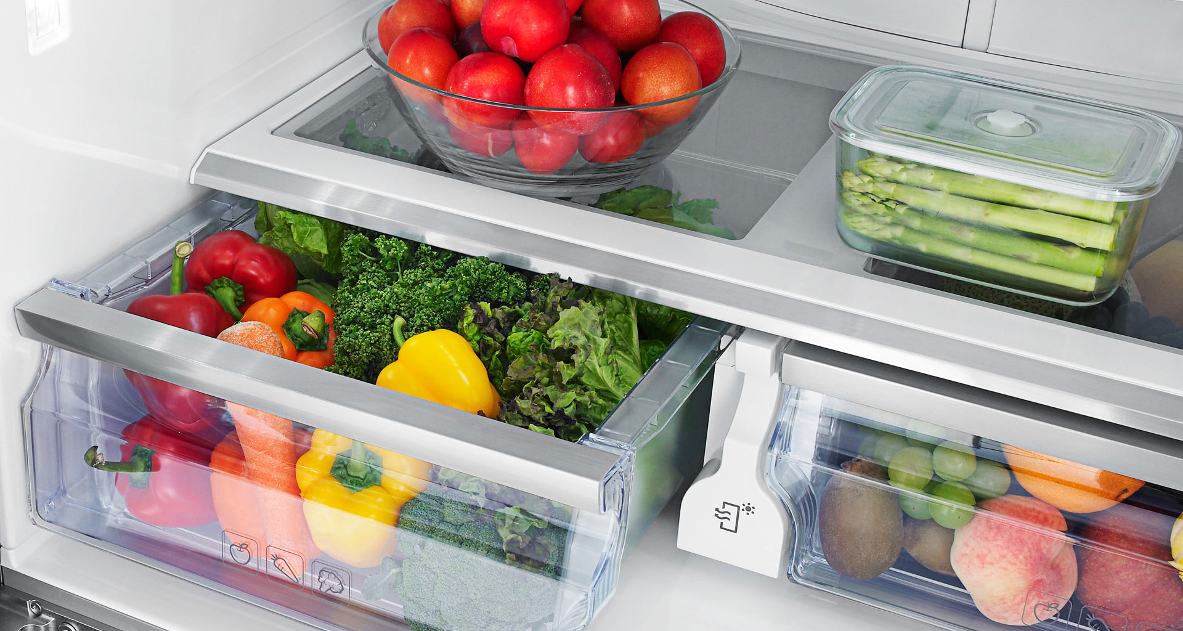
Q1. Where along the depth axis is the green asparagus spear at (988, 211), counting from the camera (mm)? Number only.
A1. 1030

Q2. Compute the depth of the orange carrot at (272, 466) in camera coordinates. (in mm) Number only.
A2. 1074

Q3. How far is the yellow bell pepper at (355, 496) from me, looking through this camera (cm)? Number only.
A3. 105

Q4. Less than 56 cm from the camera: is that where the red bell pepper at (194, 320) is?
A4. no

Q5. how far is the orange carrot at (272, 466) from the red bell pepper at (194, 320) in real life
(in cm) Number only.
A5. 13

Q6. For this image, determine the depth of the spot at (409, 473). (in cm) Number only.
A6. 104

